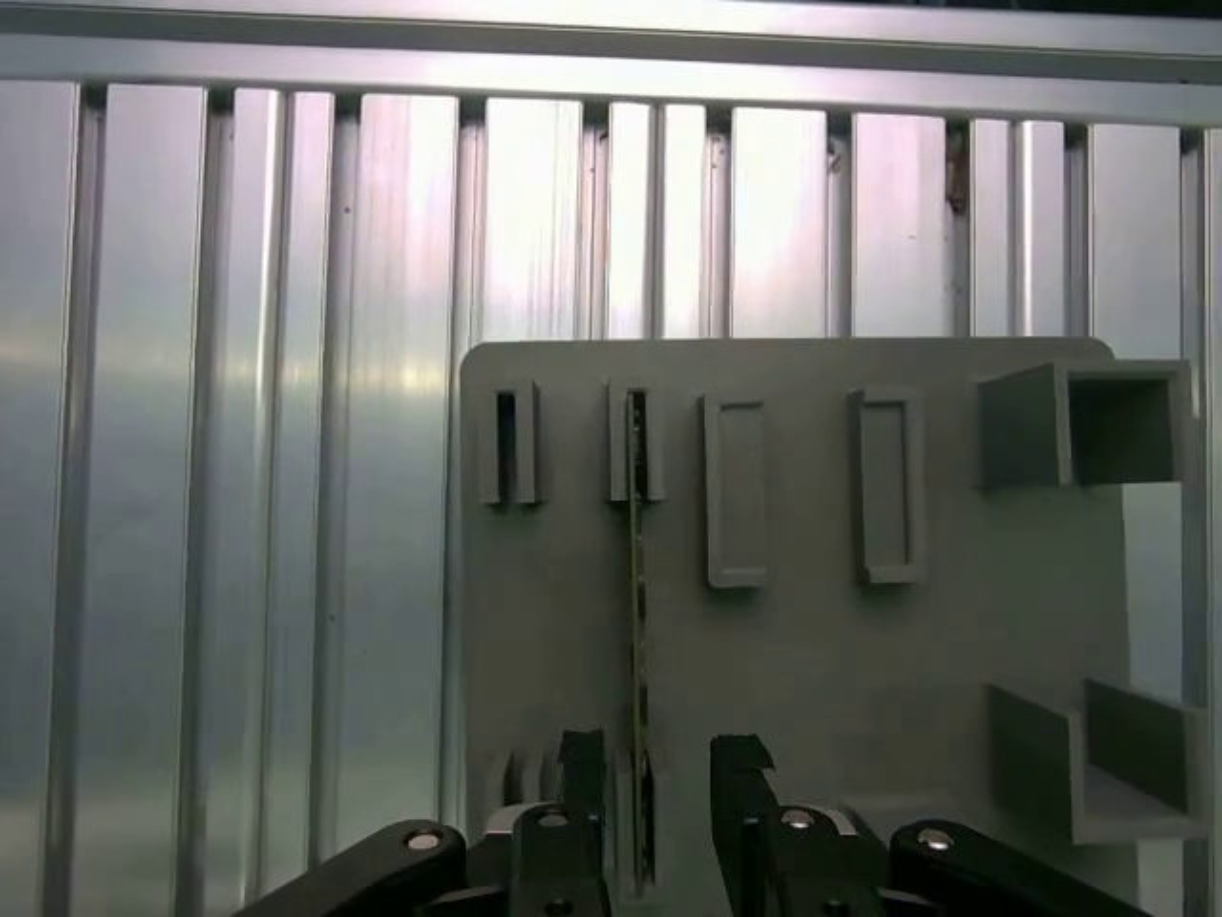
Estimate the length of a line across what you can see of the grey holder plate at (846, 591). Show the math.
Real size ≈ 20.6 cm
Edge pixels: (463, 629), (1125, 623)
Size in pixels = sqrt((1125 - 463)^2 + (629 - 623)^2) = 662 px
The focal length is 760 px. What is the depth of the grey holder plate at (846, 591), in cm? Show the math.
Depth = focal length * real size / size in pixels = 760 * 20.6 / 662 = 23.6 cm
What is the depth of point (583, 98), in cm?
24.3
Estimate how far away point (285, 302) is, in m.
0.24
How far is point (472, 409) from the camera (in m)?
0.23
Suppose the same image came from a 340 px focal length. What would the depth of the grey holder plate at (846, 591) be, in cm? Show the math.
Depth = focal length * real size / size in pixels = 340 * 20.6 / 662 = 10.6 cm
